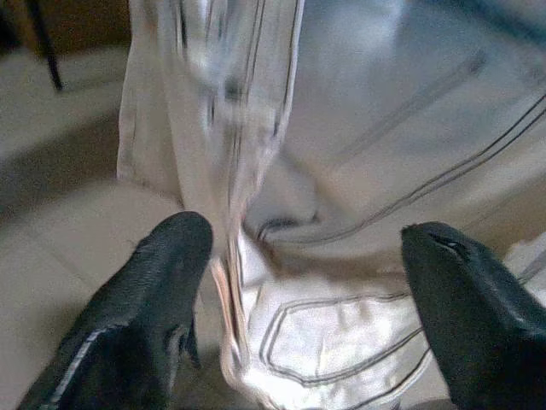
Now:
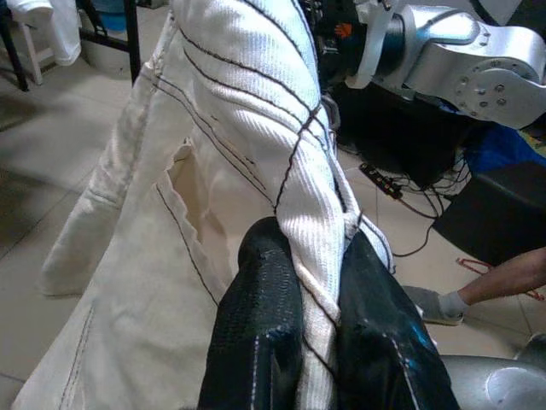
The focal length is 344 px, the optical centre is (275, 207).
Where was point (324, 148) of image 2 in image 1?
moved
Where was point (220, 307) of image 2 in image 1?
on the gripper
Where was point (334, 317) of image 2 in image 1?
moved
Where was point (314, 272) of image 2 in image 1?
moved
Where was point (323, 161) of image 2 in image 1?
moved
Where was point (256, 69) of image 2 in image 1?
moved
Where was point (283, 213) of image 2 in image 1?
moved
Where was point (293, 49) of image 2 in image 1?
moved
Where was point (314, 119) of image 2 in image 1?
moved
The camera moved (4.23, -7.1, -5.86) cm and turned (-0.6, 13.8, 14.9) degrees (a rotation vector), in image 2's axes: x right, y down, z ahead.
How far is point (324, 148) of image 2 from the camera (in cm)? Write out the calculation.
Same point in image 1: it moved, so can't triangulate
Depth ~ 7.4 cm
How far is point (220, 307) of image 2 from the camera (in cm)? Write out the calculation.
Same point in image 1: it moves with the camera, so can't triangulate
Depth ~ 6.3 cm
